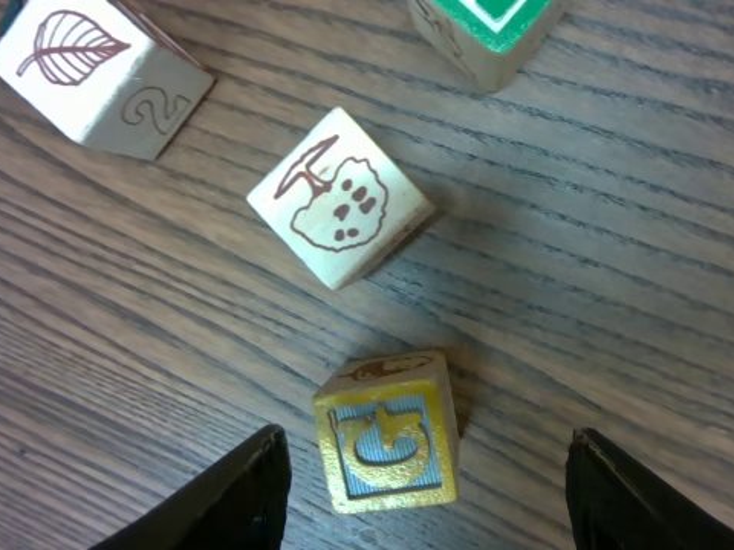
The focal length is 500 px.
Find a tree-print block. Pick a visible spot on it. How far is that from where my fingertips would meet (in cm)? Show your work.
Where the fingertips would meet: pixel (424, 454), depth ≈ 9.5 cm
Tree-print block: pixel (340, 203), depth ≈ 11.0 cm
Ahead = object depth − fingertip depth = 11.0 − 9.5 = 1.5 cm
Right of the fingertips ≈ -1.9 cm
Down from the fingertips ≈ -5.0 cm
Straight-line distance = √(ahead² + right² + down²) = √(1.5² + (-1.9)² + (-5.0)²) = 5.6 cm
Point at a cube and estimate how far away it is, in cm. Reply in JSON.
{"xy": [84, 55], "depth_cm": 11.2}
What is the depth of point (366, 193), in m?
0.109
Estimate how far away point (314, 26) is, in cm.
13.7
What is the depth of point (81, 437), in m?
0.153
